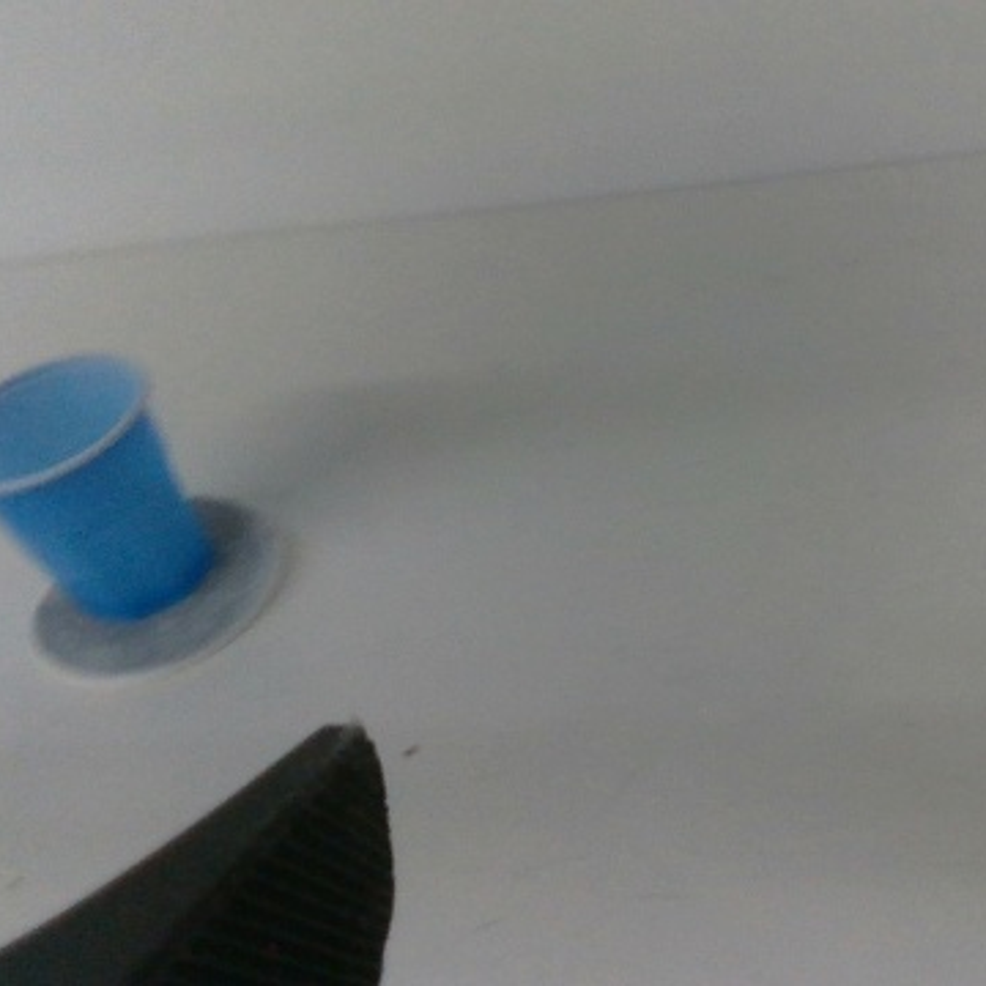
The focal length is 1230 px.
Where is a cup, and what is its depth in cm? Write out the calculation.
Position in the image: (53, 450)
Opposite edges: (21, 373), (119, 619)
Span in pixels = √((119 − 21)² + (619 − 373)²) = 265 px
Physical span ≈ 9.2 cm
Depth = focal length × physical span ÷ span in pixels = 1230 × 9.2 ÷ 265 = 42.7 cm
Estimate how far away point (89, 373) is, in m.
0.43
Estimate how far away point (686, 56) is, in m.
0.58
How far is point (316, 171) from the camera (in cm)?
63.0
